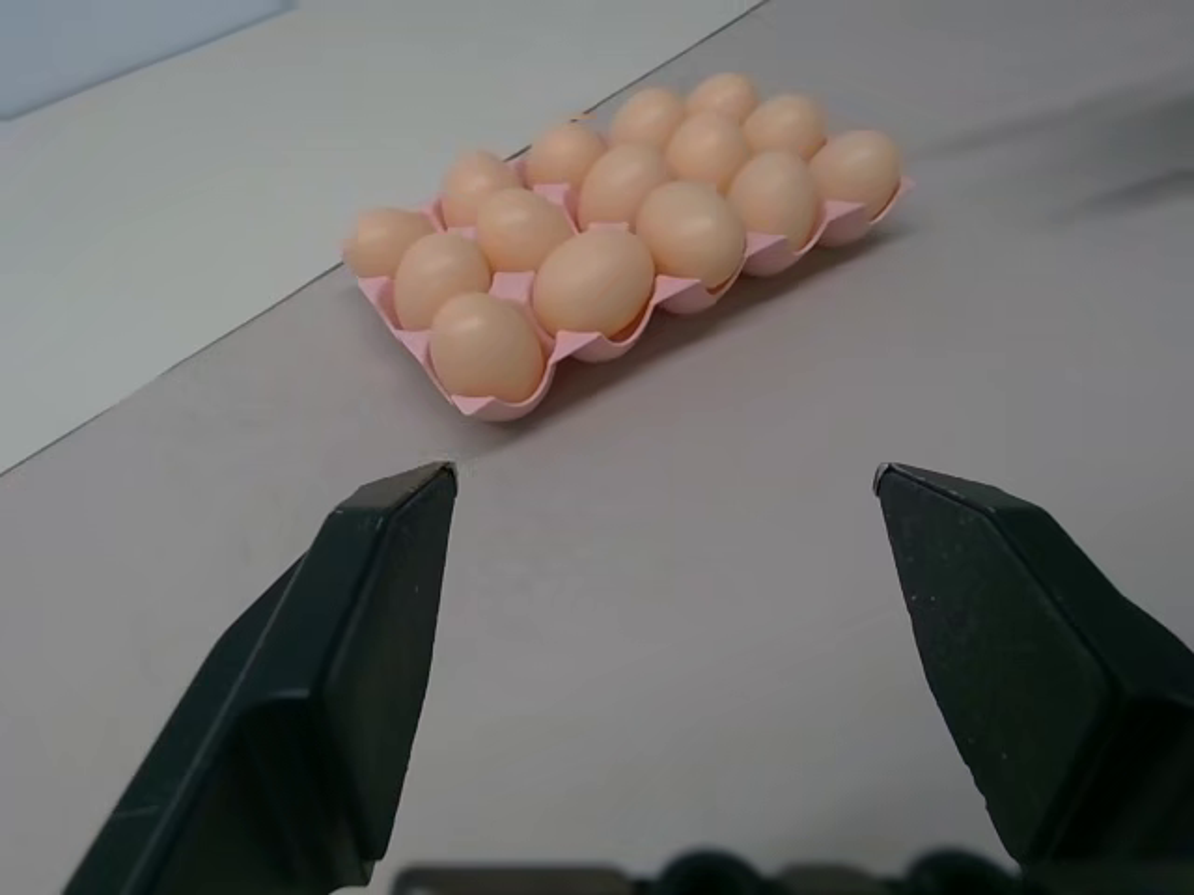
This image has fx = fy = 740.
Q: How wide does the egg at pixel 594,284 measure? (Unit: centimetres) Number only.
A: 4.3
